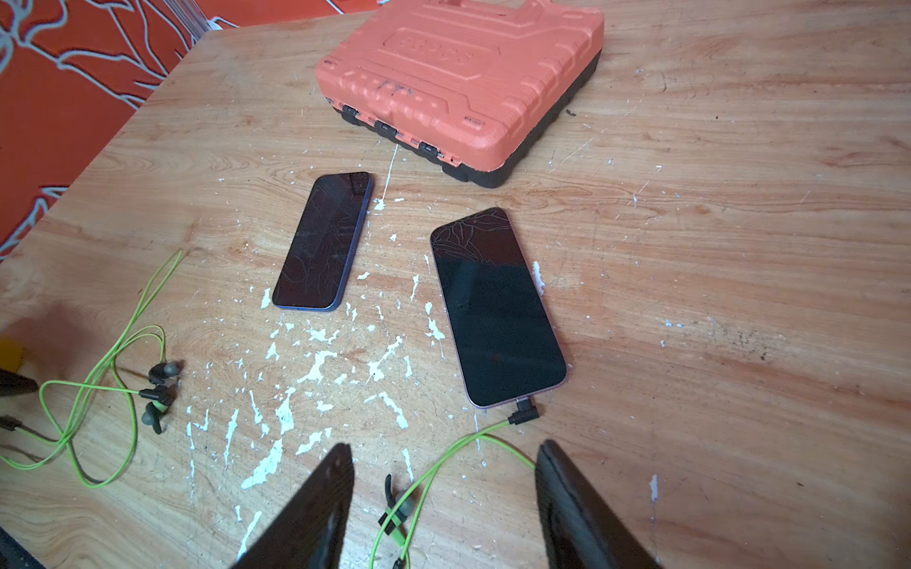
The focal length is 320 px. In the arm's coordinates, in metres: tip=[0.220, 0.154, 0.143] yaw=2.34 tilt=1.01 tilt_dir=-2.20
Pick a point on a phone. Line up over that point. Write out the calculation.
Phone: at (510, 356)
Where the gripper would land: (498, 468)
Error right in the image ≈ 0.015 m
Error up in the image ≈ 0.064 m
Image right, in the arm's axes = (cos(yaw), sin(yaw)) = (cos(2.34), sin(2.34)) = (-0.696, 0.718)
Image up, in the arm's axes = (-sin(yaw), cos(yaw)) = (-0.718, -0.696)
Move = error right × image right + error up × image up = 0.015 × (-0.696, 0.718) + 0.064 × (-0.718, -0.696) = (-0.056, -0.034) m
Target = tip + move = (0.220, 0.154) + (-0.056, -0.034) = (0.164, 0.120) m
Length of the move = √((-0.056)² + (-0.034)²) = 0.066 m
Lined up before moving (within 0.02 m)? 0.066 ≥ 0.02, so no
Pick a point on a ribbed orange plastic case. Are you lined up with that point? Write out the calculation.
Ribbed orange plastic case: at (457, 78)
Where the gripper would land: (498, 468)
Error right in the image ≈ -0.010 m
Error up in the image ≈ 0.296 m
Image right, in the arm's axes = (cos(yaw), sin(yaw)) = (cos(2.34), sin(2.34)) = (-0.696, 0.718)
Image up, in the arm's axes = (-sin(yaw), cos(yaw)) = (-0.718, -0.696)
Move = error right × image right + error up × image up = -0.010 × (-0.696, 0.718) + 0.296 × (-0.718, -0.696) = (-0.206, -0.213) m
Target = tip + move = (0.220, 0.154) + (-0.206, -0.213) = (0.014, -0.059) m
Length of the move = √((-0.206)² + (-0.213)²) = 0.296 m
Lined up (within 0.02 m)? 0.296 ≥ 0.02, so no
